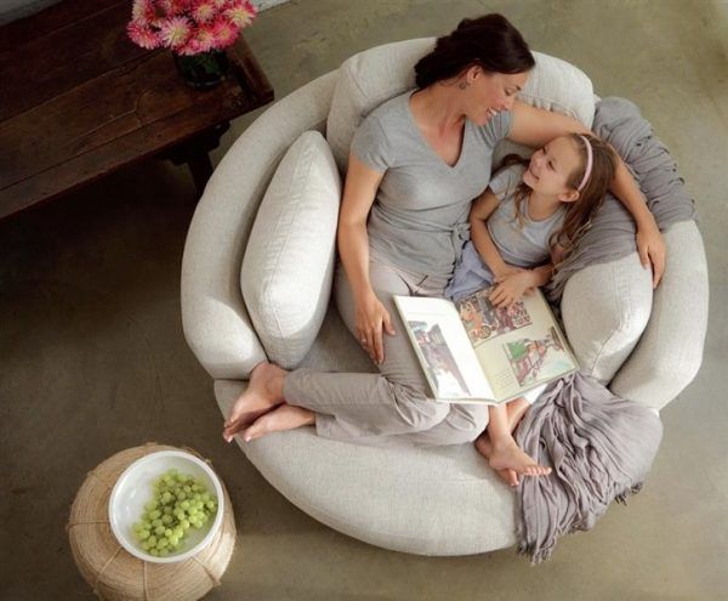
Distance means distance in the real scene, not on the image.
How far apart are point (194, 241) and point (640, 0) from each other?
215 cm

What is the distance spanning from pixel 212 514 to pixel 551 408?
839mm

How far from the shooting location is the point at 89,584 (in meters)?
1.86

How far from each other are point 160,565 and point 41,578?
1.51ft

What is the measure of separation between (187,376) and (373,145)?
94cm

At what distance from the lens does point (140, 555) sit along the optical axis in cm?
161

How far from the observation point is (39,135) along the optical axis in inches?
76.3

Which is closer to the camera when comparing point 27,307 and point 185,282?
point 185,282

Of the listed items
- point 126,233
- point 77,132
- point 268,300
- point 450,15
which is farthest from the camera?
point 450,15

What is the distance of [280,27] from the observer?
9.16 feet

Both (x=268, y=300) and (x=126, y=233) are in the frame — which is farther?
(x=126, y=233)

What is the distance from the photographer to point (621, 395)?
1.76m

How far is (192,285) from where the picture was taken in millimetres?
1677

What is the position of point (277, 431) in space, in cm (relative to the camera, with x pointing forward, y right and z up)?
(170, -20, -30)

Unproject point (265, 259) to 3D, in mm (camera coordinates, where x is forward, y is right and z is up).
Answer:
(1635, -219, 92)

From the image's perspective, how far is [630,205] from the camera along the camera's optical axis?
1.77 meters

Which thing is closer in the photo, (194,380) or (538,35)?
(194,380)

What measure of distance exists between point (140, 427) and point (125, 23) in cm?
116

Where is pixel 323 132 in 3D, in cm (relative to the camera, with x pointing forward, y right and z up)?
(194, -11, 44)

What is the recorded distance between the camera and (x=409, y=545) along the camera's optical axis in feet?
5.39

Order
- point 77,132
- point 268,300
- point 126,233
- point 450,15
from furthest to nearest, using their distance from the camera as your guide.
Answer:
point 450,15, point 126,233, point 77,132, point 268,300

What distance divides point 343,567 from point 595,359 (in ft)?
2.79

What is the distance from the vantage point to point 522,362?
1.78 meters
